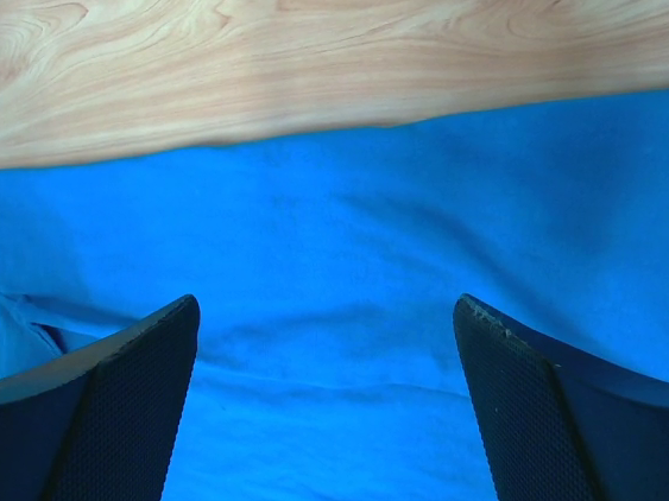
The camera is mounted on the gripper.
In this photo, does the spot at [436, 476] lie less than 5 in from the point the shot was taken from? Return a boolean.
false
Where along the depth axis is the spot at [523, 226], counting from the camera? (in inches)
Roughly 6.9 in from the viewpoint.
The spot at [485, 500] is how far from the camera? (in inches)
Around 8.5 in.
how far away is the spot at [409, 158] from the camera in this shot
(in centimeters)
About 18.5 cm.
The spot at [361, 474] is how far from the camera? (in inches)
Its depth is about 9.5 in.
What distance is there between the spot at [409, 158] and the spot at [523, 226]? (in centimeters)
Somewhere around 5.1 cm.
